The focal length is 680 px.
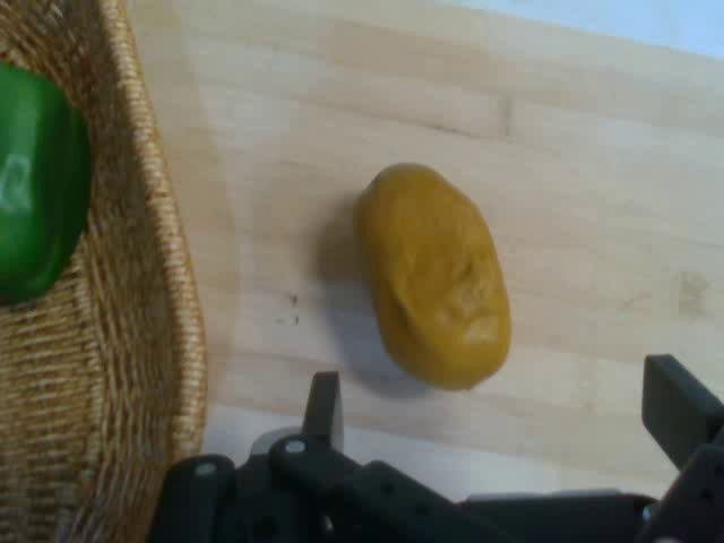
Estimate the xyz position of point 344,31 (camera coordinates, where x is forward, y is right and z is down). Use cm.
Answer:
(33.0, -0.9, -11.5)

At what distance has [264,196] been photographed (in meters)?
0.305

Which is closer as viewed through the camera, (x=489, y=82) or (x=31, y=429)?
(x=31, y=429)

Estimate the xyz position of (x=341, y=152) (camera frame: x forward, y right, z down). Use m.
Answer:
(0.314, -0.010, -0.055)

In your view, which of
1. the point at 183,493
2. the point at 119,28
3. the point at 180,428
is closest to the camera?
the point at 183,493

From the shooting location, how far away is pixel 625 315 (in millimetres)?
309

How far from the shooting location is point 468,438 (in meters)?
0.288

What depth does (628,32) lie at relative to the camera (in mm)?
347

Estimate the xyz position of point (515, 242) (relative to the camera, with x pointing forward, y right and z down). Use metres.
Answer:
(0.312, 0.069, -0.013)

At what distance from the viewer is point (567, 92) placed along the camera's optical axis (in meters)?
0.335

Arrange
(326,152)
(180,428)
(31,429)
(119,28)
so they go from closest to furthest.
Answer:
(180,428) → (119,28) → (31,429) → (326,152)

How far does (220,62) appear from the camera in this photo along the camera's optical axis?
319 mm

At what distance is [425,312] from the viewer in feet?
0.802

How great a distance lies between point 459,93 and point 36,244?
19.8 cm

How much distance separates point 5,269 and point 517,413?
0.206 meters

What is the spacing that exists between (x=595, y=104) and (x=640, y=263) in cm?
8.1

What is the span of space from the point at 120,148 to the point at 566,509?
0.207 meters

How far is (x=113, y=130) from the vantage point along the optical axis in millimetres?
260

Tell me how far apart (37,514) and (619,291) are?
257mm

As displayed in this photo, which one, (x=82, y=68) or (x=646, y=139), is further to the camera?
(x=646, y=139)

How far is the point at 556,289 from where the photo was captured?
30.9cm

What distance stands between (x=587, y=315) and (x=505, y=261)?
0.043 meters

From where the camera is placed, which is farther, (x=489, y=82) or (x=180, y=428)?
(x=489, y=82)
